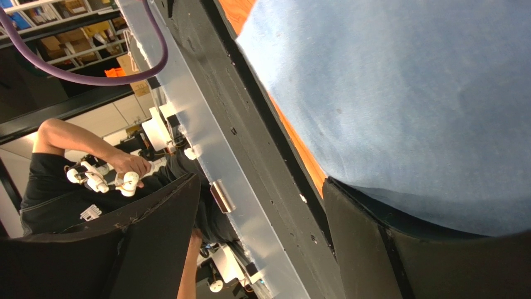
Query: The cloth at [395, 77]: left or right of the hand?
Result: right
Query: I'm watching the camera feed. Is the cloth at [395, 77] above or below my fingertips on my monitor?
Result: above
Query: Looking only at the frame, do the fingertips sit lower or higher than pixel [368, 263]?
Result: higher
